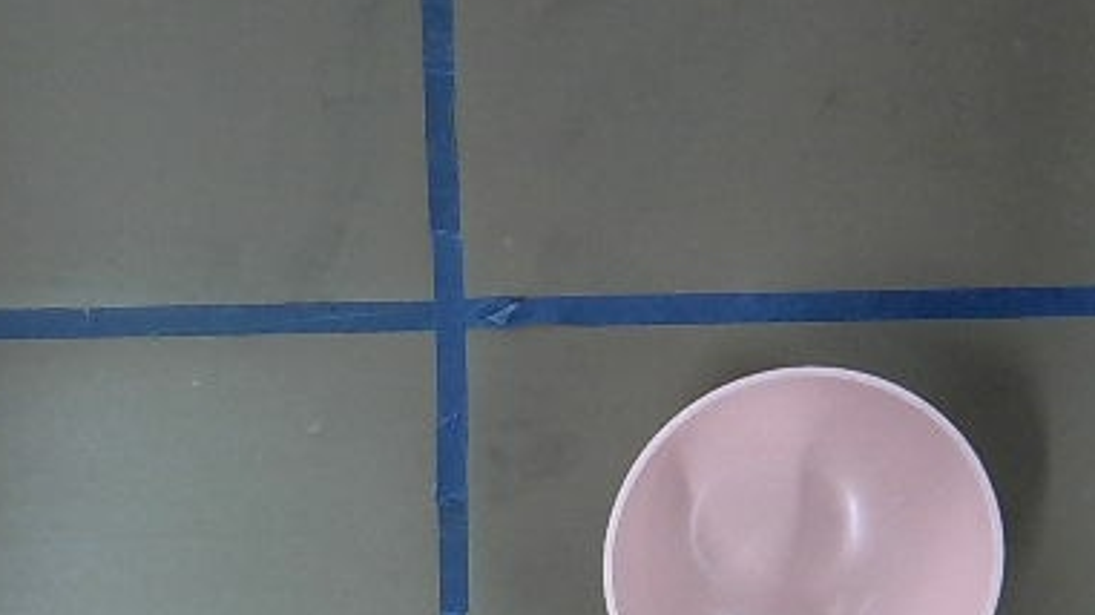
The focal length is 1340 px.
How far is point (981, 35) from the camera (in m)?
0.418
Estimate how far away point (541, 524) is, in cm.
44.9
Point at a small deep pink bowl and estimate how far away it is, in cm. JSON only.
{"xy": [803, 553], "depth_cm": 44.6}
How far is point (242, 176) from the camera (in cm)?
42.5
